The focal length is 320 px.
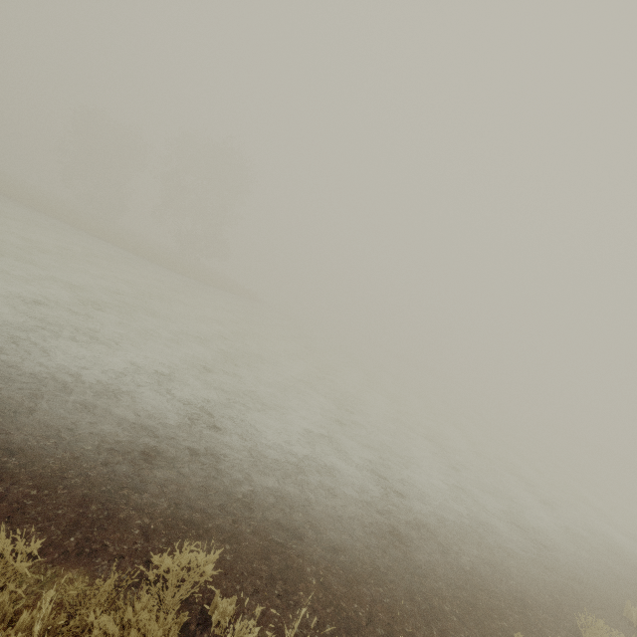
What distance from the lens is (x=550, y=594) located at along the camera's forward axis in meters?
6.97

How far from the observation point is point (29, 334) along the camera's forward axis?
24.8 ft

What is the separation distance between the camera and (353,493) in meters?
7.33

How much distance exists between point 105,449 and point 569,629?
30.0 ft

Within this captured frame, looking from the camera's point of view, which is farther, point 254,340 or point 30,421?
point 254,340

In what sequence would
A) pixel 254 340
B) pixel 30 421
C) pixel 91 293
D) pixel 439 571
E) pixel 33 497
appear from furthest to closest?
pixel 254 340
pixel 91 293
pixel 439 571
pixel 30 421
pixel 33 497

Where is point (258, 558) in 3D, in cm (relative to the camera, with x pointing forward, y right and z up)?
(444, -84, -335)

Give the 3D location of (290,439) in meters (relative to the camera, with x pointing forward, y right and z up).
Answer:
(8.50, -0.76, -3.23)

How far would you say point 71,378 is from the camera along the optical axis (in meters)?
6.57

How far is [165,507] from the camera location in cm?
457

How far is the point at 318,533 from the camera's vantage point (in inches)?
216

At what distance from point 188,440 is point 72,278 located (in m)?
11.9

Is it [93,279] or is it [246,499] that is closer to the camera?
[246,499]

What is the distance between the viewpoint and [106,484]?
4484 millimetres

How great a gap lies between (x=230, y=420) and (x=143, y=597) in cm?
518

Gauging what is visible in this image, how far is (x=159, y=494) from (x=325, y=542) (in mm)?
2811

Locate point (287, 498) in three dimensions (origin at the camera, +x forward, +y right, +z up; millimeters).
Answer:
(6035, -594, -3404)

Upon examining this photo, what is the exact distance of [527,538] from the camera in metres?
9.26

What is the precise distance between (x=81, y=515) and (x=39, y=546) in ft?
3.06

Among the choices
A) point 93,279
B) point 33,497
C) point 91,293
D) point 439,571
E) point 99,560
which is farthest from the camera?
point 93,279

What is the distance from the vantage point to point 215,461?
6125 millimetres

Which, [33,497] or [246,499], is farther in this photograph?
[246,499]

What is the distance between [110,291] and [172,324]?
11.9 feet
